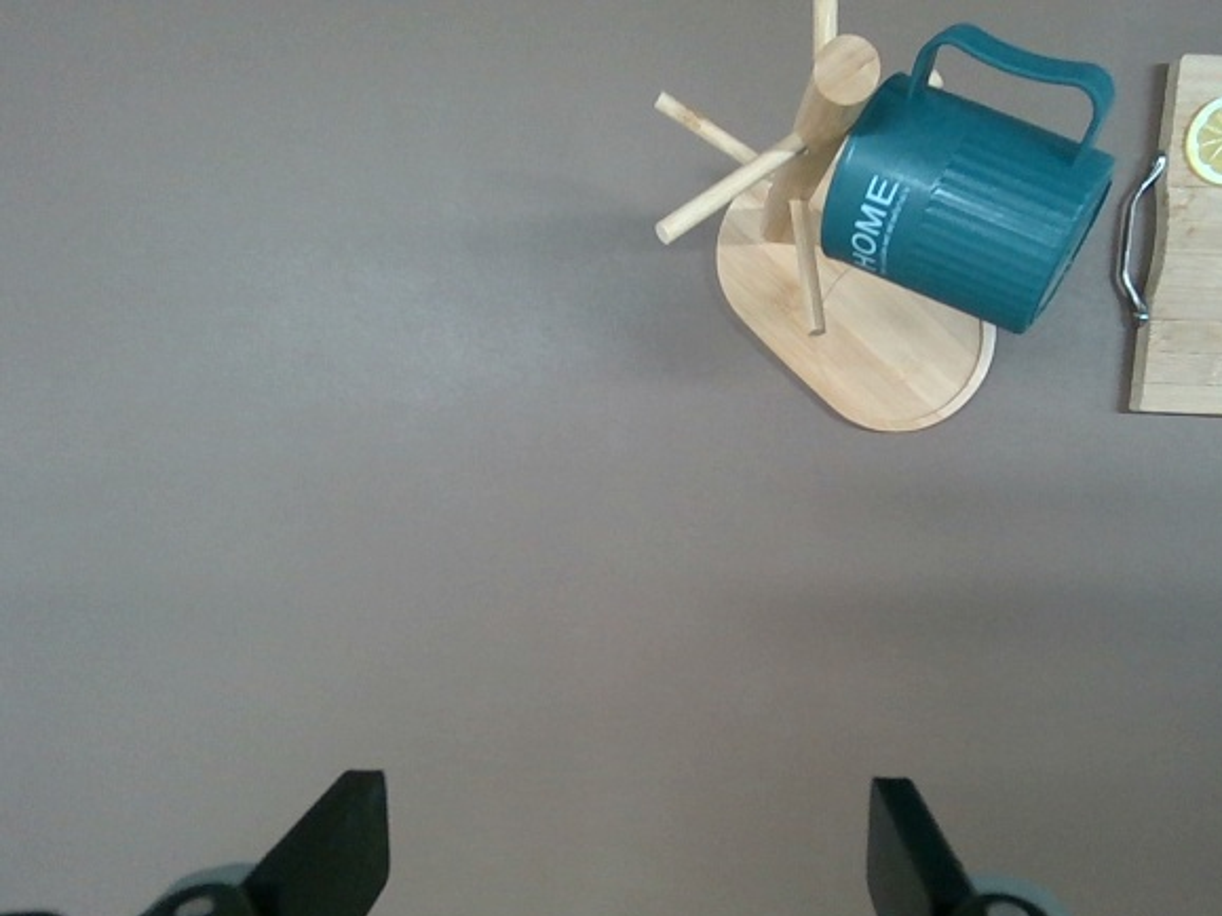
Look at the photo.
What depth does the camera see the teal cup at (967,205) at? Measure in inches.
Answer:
approx. 12.7 inches
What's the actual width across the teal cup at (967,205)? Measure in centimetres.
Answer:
approx. 10.1 centimetres
